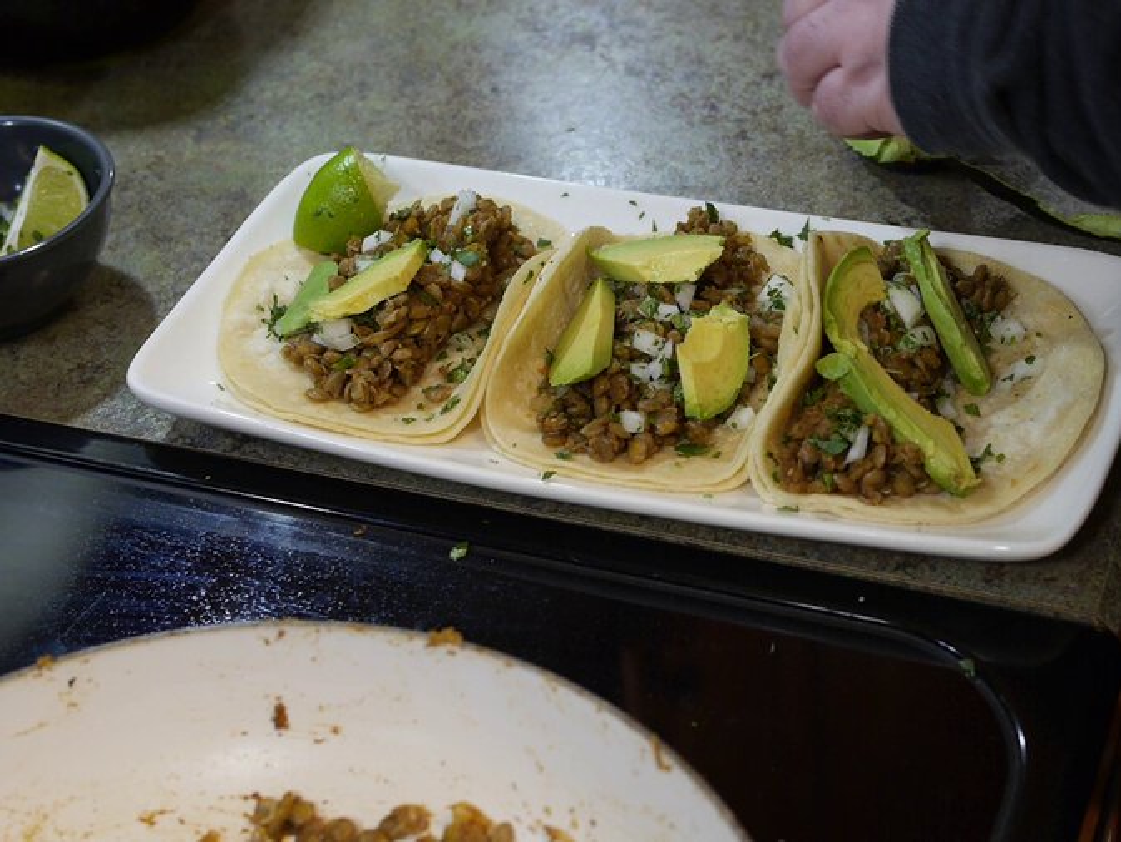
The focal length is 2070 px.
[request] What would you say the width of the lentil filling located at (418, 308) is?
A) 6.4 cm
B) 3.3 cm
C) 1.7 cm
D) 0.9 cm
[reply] A)
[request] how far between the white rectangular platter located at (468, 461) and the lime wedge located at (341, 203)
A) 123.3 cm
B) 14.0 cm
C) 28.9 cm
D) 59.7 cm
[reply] B)
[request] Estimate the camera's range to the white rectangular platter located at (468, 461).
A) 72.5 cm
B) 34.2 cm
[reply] A)
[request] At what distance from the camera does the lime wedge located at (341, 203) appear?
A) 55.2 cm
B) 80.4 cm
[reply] B)
